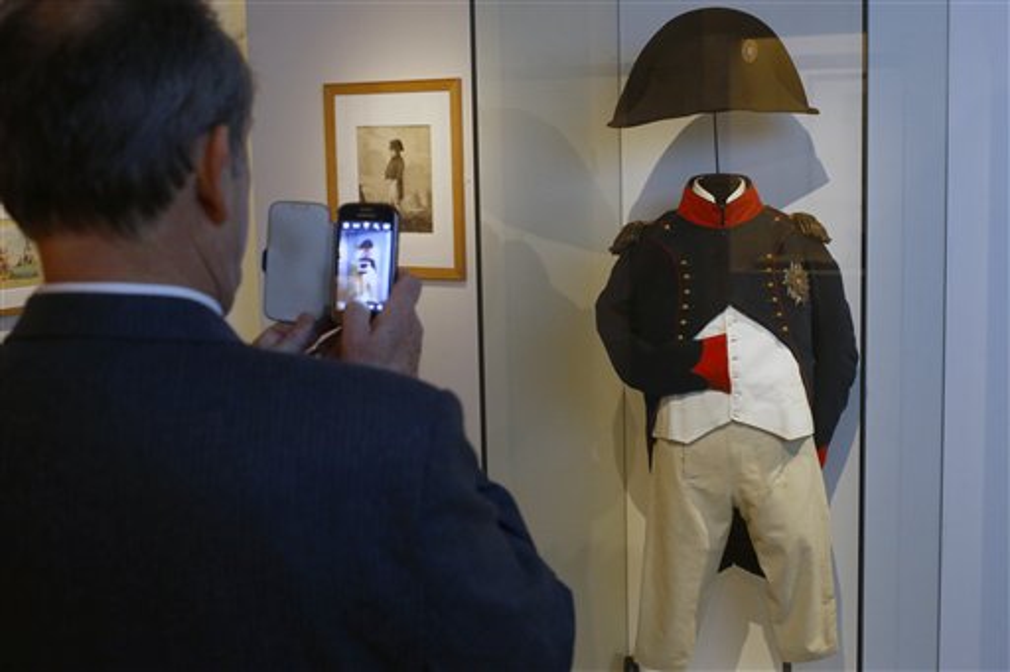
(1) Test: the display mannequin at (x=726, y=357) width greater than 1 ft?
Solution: yes
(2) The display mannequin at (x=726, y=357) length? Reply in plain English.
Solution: Around 5 ft, longest side.
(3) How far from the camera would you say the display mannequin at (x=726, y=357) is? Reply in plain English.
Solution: Estimated at 12 ft.
